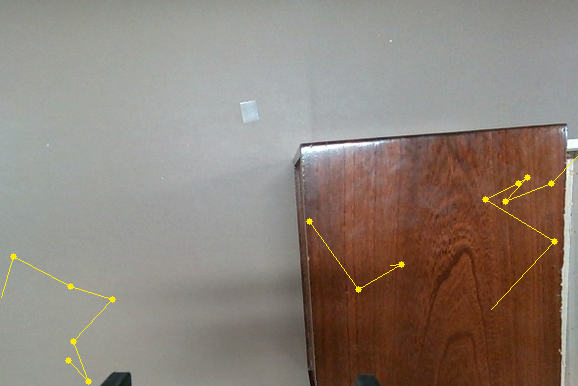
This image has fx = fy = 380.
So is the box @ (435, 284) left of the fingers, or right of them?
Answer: Right
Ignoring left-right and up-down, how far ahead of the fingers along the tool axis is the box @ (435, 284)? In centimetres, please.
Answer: 21.6 centimetres
